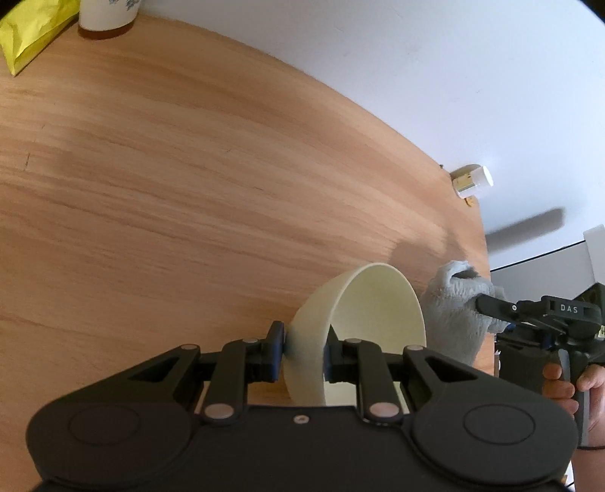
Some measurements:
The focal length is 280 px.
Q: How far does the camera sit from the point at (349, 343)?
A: Roughly 0.102 m from the viewpoint.
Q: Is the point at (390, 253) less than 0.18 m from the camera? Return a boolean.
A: false
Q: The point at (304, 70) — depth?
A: About 0.286 m.
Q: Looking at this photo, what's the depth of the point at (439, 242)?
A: Estimated at 0.357 m.
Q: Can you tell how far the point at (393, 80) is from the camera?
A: That's 0.286 m.
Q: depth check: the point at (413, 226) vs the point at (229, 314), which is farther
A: I'd go with the point at (413, 226).
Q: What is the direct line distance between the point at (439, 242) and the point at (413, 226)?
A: Roughly 0.065 m in a straight line.
